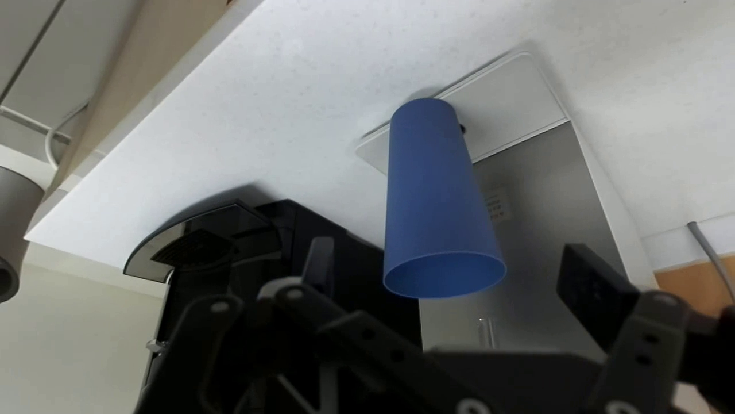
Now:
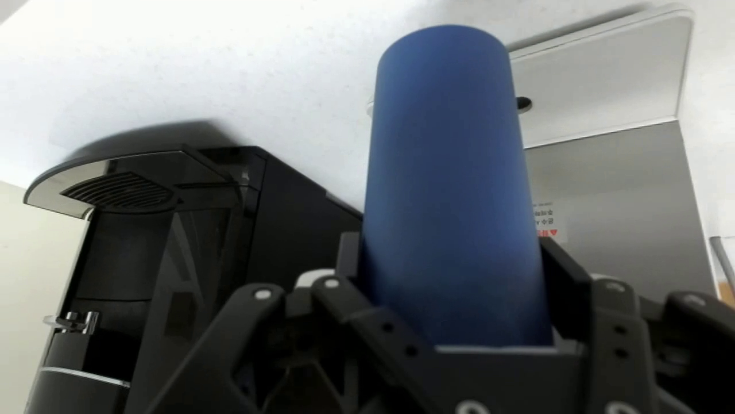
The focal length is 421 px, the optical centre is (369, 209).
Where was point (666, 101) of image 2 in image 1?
[554, 109]
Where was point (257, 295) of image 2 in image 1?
on the gripper
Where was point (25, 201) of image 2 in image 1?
[124, 272]
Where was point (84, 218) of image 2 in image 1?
[165, 282]
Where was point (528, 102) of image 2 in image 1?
[463, 128]
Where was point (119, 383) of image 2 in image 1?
hidden
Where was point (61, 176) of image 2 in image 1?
[153, 242]
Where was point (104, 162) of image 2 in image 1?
[183, 223]
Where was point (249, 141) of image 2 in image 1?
[282, 195]
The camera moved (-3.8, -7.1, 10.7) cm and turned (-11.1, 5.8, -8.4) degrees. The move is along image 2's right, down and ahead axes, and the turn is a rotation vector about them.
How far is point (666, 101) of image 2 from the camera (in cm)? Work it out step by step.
Match in image 1: (554, 109)
Lens distortion: small
With the camera's turn undone = (554, 109) rotated by (11.1, -5.8, 8.4) degrees = (533, 50)
Shift in x = 533 - 666 = -133 px
Pixels from centre = 533 - 369 = 164 px
Depth = (focal length * move right - pixels from centre * move ahead) / shift = (421 * (-3.8) - 164 * 10.7) / (-133) = (-1599.8 - 1754.8) / (-133) = -3354.6 / (-133) = 25.2 cm
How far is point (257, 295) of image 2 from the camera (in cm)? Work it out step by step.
Match in image 1: it moves with the camera, so can't triangulate
Depth by eye ≈ 11.1 cm
